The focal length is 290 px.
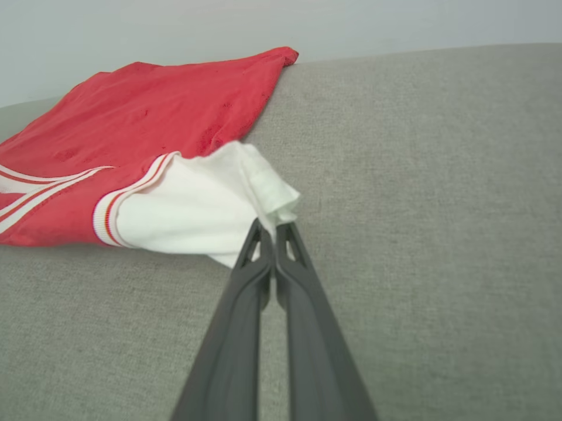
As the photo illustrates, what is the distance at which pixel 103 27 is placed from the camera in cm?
50.8

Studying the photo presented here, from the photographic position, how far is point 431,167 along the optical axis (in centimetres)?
20.6

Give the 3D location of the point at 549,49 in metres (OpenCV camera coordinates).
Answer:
(0.289, -0.173, 0.300)

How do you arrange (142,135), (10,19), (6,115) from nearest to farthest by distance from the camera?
1. (142,135)
2. (6,115)
3. (10,19)

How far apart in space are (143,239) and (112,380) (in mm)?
84

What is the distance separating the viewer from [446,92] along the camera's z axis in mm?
261

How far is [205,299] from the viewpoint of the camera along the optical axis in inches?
6.80

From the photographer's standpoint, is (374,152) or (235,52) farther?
(235,52)

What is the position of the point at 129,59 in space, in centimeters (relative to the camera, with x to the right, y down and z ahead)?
(-30.6, -30.5, 55.2)

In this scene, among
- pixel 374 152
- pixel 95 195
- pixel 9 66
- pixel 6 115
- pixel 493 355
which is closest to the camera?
pixel 493 355

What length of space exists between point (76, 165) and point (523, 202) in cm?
36.7

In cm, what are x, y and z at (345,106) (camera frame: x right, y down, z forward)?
(5.9, -9.7, 26.7)

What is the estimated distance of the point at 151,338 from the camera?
165 mm

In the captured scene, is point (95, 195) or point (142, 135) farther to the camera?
point (142, 135)

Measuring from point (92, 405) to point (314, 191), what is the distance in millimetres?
188

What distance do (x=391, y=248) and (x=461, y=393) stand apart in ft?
0.254

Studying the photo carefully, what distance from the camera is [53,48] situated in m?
0.553

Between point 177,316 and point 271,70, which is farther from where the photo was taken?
point 271,70

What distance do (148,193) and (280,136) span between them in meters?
0.130

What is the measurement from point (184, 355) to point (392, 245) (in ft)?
0.449

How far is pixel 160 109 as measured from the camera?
12.14 inches

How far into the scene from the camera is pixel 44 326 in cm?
18.1

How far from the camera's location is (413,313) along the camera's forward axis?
0.504ft
